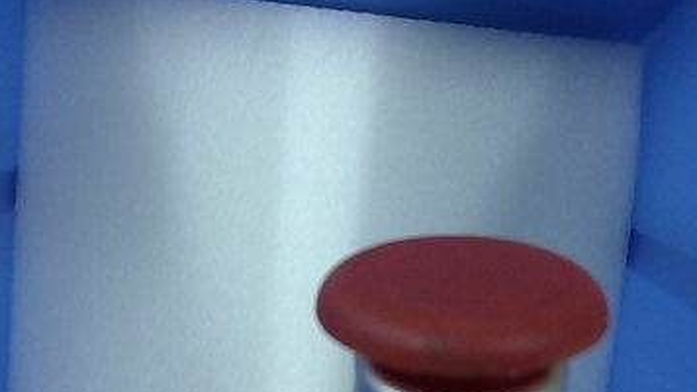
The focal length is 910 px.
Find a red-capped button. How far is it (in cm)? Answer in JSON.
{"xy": [470, 318], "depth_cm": 12.8}
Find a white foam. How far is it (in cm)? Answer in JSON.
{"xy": [218, 146], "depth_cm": 25.6}
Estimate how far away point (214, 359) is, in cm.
26.3
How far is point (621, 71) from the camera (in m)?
0.259
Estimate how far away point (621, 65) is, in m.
0.258
